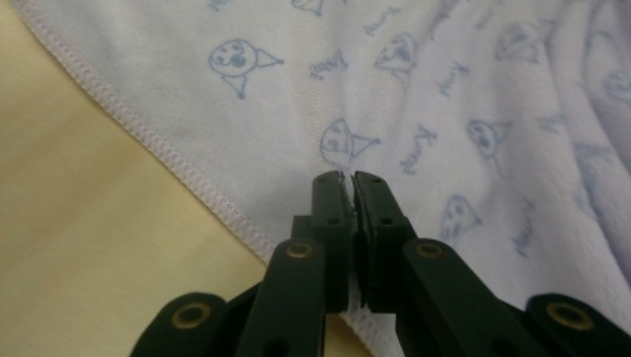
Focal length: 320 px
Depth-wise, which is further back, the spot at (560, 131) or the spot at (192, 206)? The spot at (560, 131)
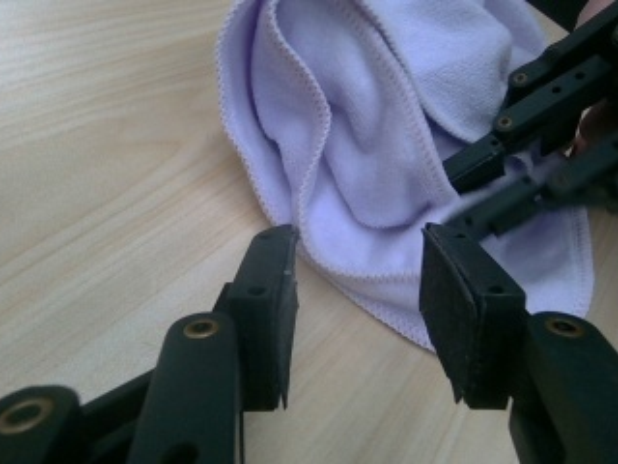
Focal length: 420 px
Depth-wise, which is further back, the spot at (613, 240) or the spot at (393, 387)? The spot at (613, 240)
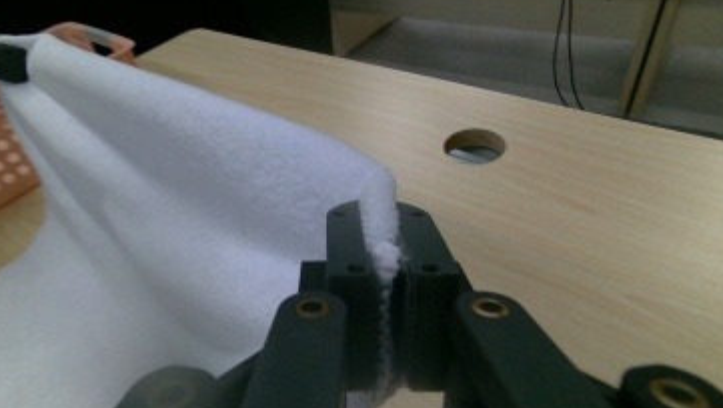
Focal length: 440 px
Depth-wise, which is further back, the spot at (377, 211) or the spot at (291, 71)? The spot at (291, 71)
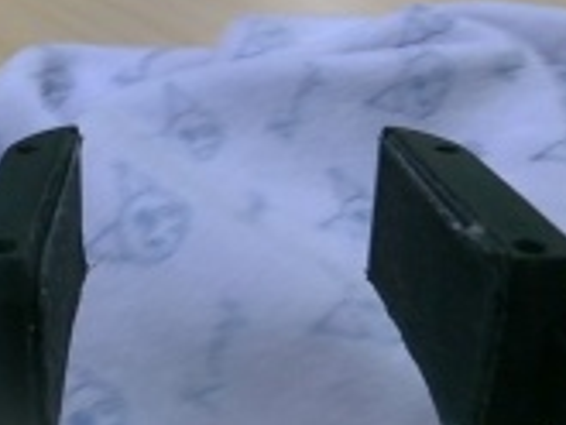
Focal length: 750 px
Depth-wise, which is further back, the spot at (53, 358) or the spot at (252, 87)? The spot at (252, 87)
